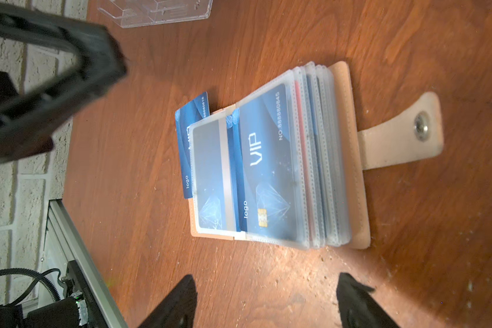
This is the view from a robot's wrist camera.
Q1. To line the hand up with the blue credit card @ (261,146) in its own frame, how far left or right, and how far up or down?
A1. The gripper should go 0.5cm to the left and 4.7cm up.

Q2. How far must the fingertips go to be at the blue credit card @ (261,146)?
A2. It measures 7.3cm.

